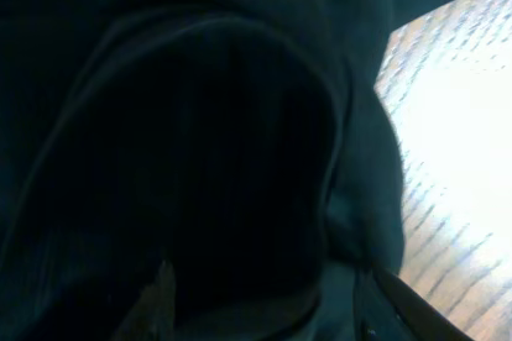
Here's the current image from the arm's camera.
Query: Let me know the depth of the black garment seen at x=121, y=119. Give it in mm.
Result: 107
Query: Sideways, where's the black garment compared to the fingertips? Give it in mm.
Result: left: 35
Query: Based on the wrist camera, what up or down move of the end effector aligns it with the black garment? Give it in mm.
Result: up: 29
